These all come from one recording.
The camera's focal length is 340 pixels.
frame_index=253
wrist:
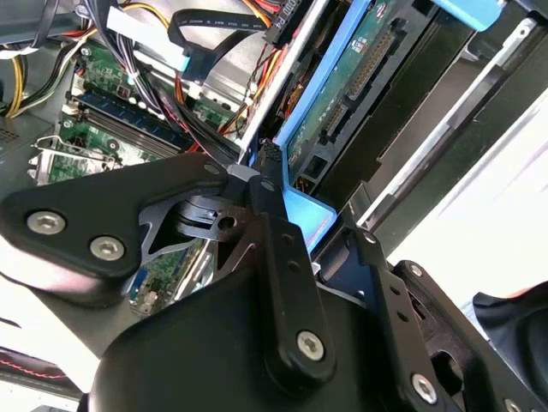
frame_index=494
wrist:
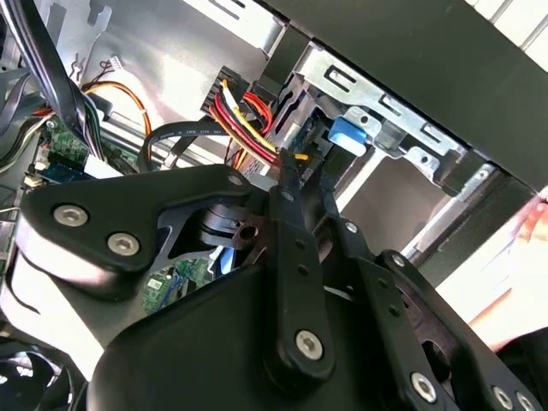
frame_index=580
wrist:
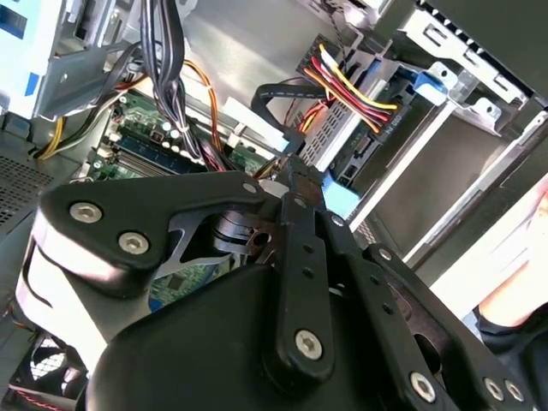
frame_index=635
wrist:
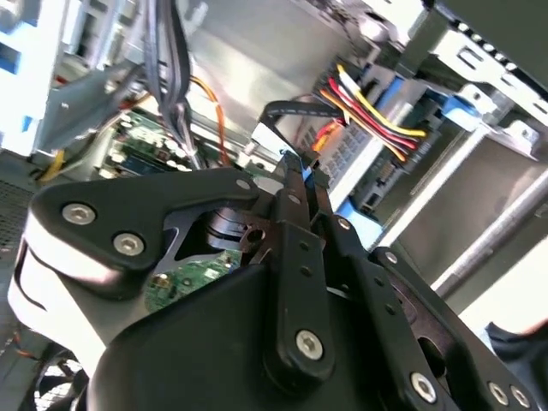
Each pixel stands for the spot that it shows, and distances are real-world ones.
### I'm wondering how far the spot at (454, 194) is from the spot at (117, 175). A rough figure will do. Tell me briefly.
About 11 inches, straight-line.

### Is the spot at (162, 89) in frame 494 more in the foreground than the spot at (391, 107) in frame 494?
No

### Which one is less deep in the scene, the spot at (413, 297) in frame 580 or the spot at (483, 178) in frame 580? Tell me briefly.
The spot at (413, 297) in frame 580.

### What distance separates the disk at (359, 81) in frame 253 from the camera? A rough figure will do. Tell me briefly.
It's roughly 5 inches from the lens.

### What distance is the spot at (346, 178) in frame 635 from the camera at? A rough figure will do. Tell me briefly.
Somewhere near 8 inches.

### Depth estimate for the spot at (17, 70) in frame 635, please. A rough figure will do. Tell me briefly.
I'd estimate 5 inches.

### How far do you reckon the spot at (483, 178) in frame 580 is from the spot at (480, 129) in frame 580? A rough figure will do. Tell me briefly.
Approximately 2 inches.

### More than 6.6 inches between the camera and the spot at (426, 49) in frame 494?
No

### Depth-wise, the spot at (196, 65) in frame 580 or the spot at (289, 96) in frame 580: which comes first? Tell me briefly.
the spot at (289, 96) in frame 580

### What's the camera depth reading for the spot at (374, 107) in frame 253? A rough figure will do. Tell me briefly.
Somewhere near 5 inches.

